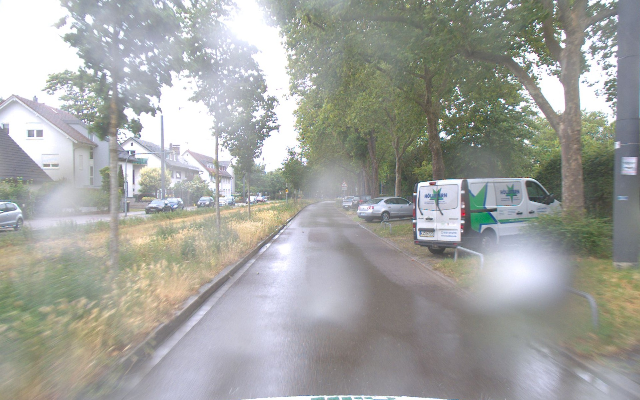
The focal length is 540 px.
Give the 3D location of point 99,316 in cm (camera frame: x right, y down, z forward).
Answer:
(-189, 95, 450)

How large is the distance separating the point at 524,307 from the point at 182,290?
15.2 feet

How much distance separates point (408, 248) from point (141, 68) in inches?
433

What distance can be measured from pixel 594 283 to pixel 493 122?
2529 centimetres

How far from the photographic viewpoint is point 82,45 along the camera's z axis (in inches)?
298

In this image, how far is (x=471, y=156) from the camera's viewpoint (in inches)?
1269

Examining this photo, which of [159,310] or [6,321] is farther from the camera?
[159,310]

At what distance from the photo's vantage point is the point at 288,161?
65.0m

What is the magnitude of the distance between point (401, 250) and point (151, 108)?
10.3 m

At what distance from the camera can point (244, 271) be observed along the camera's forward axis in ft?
37.1

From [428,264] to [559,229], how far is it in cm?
293

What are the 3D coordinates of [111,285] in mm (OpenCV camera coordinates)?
(-2552, 1010, 6411)

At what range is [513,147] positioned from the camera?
3131 centimetres

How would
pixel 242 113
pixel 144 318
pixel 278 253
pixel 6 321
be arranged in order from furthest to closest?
pixel 242 113 → pixel 278 253 → pixel 144 318 → pixel 6 321

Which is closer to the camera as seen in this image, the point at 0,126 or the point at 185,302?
the point at 185,302

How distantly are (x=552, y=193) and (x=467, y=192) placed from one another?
339cm

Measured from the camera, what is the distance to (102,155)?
59033 millimetres

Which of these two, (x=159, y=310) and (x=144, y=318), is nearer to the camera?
(x=144, y=318)

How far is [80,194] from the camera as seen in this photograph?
167ft

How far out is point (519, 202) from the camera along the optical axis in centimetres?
1431

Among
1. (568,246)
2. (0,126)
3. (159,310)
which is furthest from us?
(0,126)

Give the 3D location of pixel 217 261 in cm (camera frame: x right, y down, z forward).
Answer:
(-223, 127, 1111)

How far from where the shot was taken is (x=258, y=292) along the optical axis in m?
8.72
